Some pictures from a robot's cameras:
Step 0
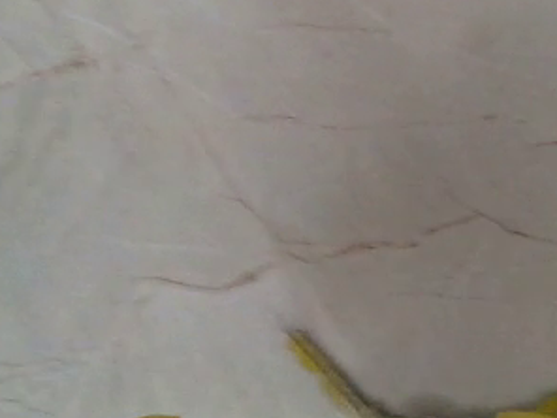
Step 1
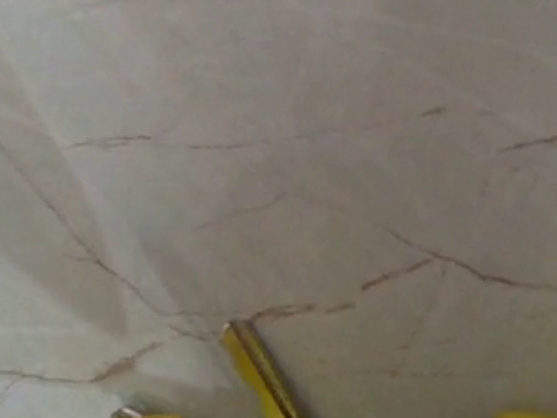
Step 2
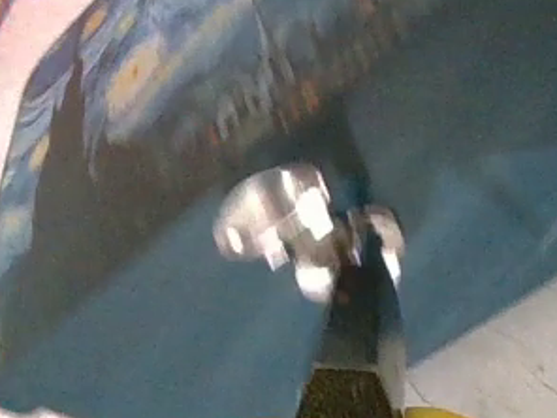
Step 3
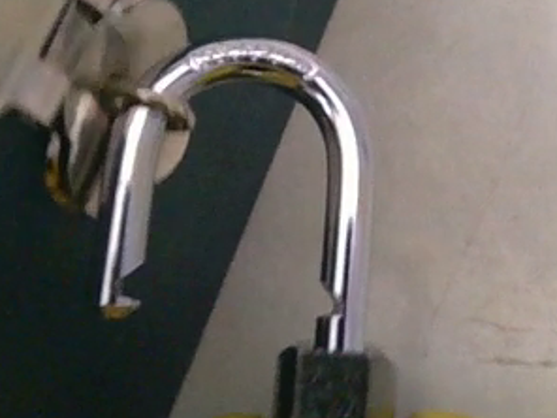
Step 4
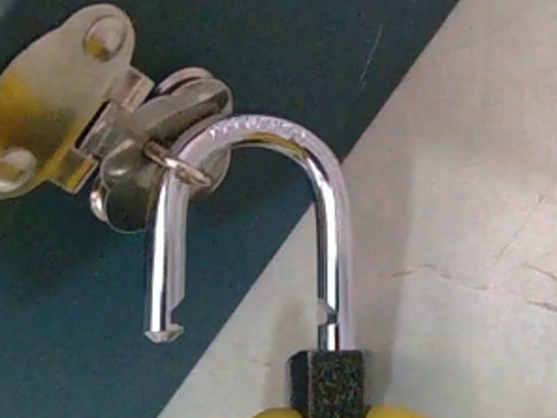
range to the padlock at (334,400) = 9cm.
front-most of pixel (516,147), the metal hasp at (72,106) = The metal hasp at (72,106).
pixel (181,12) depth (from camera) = 8cm.
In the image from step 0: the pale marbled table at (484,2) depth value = 12cm.
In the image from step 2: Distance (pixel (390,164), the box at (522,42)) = 3cm.
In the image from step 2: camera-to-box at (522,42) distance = 11cm.
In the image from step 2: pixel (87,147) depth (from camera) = 16cm.
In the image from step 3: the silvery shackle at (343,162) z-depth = 8cm.
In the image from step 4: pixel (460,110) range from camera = 12cm.
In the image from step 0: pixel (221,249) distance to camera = 15cm.
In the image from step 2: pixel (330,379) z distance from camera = 9cm.
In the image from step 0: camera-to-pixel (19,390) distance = 17cm.
